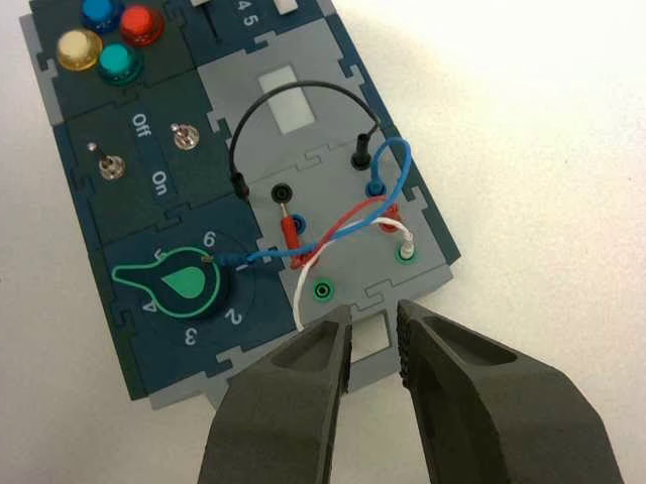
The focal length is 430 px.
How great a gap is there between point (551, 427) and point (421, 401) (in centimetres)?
5.0

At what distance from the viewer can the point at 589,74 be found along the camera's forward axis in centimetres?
37.2

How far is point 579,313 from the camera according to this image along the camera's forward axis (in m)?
0.33

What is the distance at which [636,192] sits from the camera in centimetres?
34.4

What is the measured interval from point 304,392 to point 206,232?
22.0 centimetres

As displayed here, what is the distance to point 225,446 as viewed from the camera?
0.228 feet

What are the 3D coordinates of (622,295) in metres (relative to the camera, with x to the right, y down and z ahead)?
(0.239, 0.043, 0.327)

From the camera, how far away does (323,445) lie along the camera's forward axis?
6.9cm

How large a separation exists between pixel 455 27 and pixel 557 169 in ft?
0.54

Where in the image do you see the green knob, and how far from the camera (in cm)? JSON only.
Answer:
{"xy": [184, 286], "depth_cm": 25.3}

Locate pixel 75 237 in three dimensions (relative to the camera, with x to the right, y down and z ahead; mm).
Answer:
(-216, -4, 386)

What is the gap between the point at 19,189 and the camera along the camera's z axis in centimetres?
40.3

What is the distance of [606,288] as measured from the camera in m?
0.33

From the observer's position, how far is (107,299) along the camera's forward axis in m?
0.28

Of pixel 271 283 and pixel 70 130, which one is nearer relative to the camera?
pixel 271 283

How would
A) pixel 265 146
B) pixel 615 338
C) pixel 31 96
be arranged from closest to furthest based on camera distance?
pixel 265 146, pixel 615 338, pixel 31 96

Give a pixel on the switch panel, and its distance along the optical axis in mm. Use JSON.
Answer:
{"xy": [141, 165], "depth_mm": 296}

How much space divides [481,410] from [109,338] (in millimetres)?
357

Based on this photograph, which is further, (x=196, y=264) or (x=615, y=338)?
(x=615, y=338)
